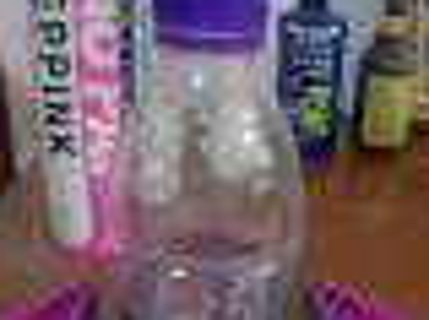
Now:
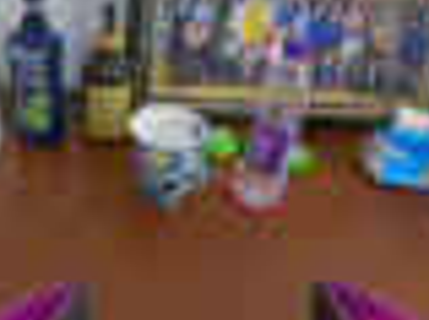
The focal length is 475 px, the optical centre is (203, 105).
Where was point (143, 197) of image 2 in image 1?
out of view
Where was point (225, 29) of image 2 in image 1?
out of view
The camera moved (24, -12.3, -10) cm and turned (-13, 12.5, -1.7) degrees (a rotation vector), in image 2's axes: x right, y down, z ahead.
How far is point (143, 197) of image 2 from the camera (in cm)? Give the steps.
In image 1: out of view, so can't triangulate
Depth: about 60.8 cm
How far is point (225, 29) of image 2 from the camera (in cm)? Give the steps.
In image 1: out of view, so can't triangulate
Depth: about 72.8 cm
